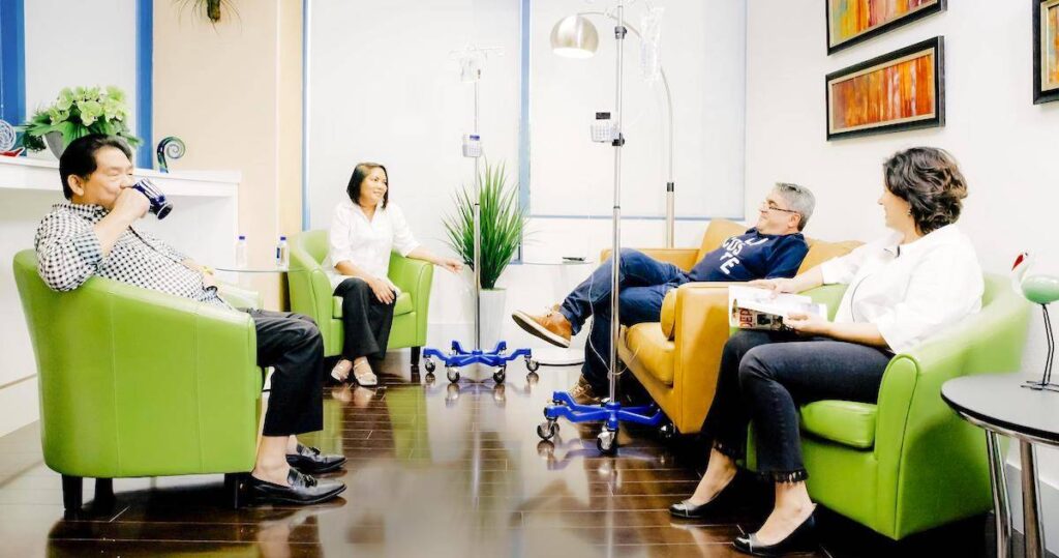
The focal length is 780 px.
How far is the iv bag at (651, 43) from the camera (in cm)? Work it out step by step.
Edge pixels: (652, 4), (648, 81)
Physical span ≈ 33.3 cm
Span in the image = √((652 - 648)² + (81 - 4)²) = 77 px
Depth = focal length × physical span / span in the image = 780 × 33.3 / 77 = 337.3 cm
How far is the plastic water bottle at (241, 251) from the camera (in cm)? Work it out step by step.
Edge pixels: (241, 234), (241, 268)
Physical span ≈ 17.0 cm
Span in the image = 268 - 234 = 34 px
Depth = focal length × physical span / span in the image = 780 × 17.0 / 34 = 390.0 cm
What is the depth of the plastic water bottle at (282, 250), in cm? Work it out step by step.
Edge pixels: (283, 234), (283, 270)
Physical span ≈ 19.9 cm
Span in the image = 270 - 234 = 36 px
Depth = focal length × physical span / span in the image = 780 × 19.9 / 36 = 431.2 cm
